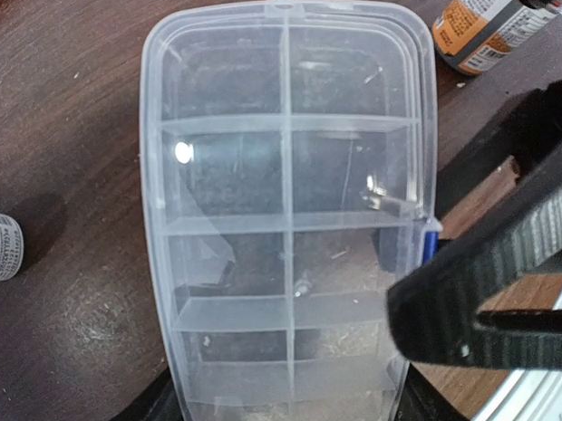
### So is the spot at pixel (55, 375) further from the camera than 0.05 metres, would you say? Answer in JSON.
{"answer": true}

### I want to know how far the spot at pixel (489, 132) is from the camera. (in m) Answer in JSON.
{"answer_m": 0.080}

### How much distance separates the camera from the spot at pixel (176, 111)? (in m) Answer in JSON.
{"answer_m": 0.062}

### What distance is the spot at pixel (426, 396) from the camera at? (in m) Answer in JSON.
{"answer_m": 0.066}

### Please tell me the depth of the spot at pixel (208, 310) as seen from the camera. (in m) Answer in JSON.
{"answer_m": 0.069}

